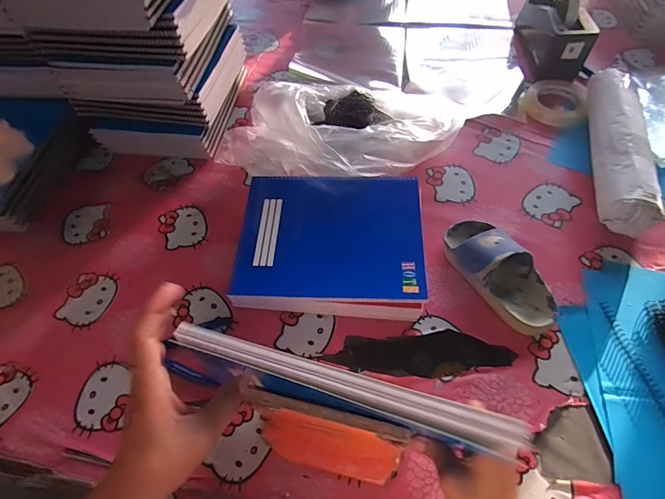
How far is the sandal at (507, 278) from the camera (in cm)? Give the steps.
Opposite edges: (457, 222), (552, 326)
Physical size: about 18.6 cm
Size in the image = sqrt((552 - 457)^2 + (326 - 222)^2) = 141 px
Focal length: about 380 px
Distance from the camera = focal length * physical size / size in the image = 380 * 18.6 / 141 = 50.1 cm
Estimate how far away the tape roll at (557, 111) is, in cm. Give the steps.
Opposite edges: (518, 103), (586, 103)
Physical size: about 12.6 cm
Size in the image = 586 - 518 = 68 px
Distance from the camera = focal length * physical size / size in the image = 380 * 12.6 / 68 = 70.4 cm
